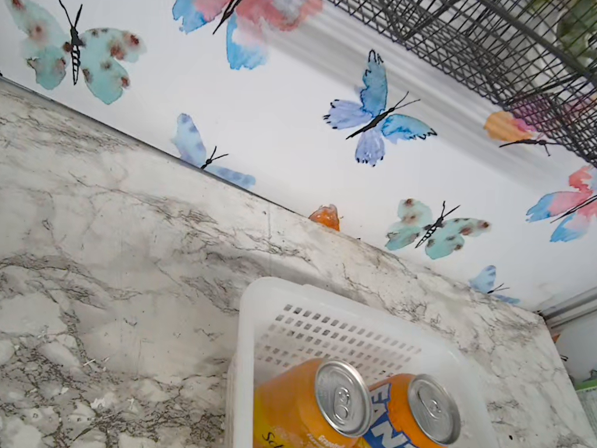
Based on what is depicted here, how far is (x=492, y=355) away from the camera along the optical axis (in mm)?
677

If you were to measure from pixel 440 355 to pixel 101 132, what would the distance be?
445mm

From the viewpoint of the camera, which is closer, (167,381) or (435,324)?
(167,381)

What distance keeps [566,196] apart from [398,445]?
0.46 m

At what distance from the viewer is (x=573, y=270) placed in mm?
770

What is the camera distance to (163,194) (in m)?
0.46

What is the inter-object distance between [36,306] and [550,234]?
2.353 ft

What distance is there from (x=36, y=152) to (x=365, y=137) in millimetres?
398

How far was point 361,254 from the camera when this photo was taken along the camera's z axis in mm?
628

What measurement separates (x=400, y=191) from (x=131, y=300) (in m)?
0.41

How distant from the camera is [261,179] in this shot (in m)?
0.57

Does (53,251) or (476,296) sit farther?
(476,296)

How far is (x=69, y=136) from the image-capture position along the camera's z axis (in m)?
0.42

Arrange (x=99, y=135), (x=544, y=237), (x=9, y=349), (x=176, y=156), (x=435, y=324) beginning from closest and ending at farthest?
(x=9, y=349) → (x=99, y=135) → (x=176, y=156) → (x=435, y=324) → (x=544, y=237)

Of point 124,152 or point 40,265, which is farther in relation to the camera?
point 124,152

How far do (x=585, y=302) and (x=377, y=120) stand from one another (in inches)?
22.13

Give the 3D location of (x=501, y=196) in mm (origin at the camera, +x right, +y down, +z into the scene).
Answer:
(270, -31, 639)

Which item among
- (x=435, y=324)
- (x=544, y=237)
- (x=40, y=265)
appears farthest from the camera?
(x=544, y=237)

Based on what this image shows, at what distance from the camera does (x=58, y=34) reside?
40.9 cm

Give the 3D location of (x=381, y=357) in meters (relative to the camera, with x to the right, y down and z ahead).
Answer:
(0.080, 0.129, 0.423)

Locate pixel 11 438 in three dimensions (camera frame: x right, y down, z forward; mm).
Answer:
(-210, 149, 237)

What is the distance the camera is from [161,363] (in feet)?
1.12

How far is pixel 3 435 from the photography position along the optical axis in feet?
0.77
